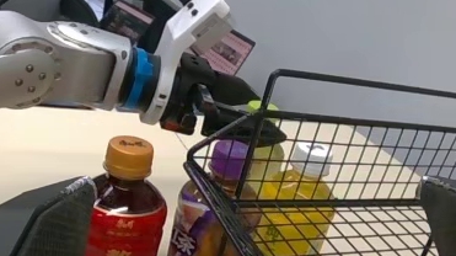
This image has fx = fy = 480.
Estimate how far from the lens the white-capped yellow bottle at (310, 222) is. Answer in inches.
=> approx. 13.8 inches
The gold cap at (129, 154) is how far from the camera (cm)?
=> approx. 29.5 centimetres
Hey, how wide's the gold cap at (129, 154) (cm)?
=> approx. 2.9 centimetres
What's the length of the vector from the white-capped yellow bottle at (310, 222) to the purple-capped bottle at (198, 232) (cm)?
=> approx. 8.1 centimetres
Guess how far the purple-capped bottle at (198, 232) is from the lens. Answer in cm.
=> approx. 34.6 centimetres
